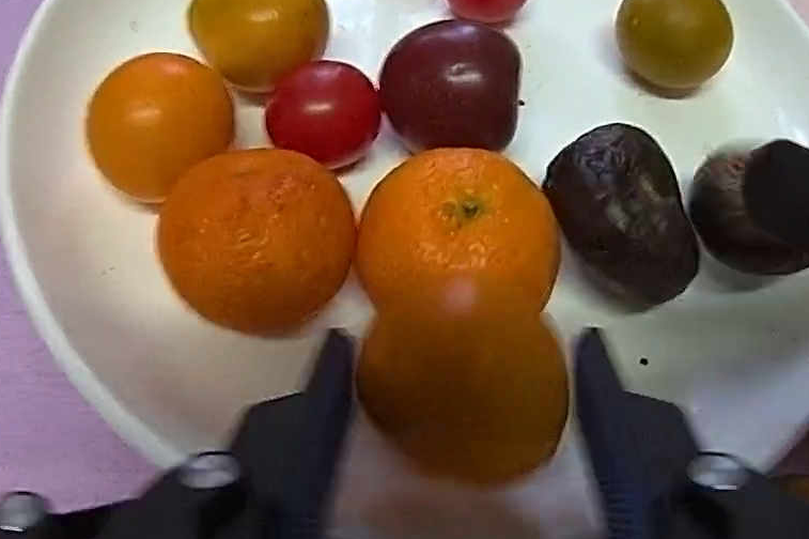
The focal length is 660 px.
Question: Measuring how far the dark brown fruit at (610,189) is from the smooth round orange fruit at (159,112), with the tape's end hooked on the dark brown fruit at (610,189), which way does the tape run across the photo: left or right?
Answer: left

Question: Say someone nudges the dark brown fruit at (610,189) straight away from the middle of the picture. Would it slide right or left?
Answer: right

